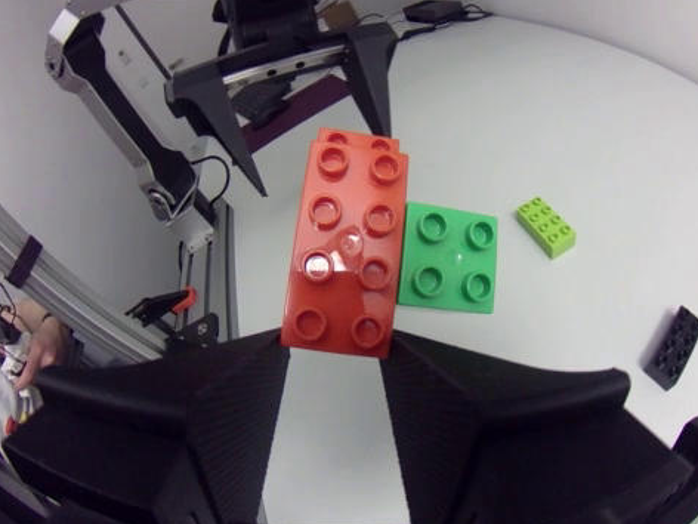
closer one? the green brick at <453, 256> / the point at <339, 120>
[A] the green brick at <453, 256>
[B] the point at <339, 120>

[A] the green brick at <453, 256>

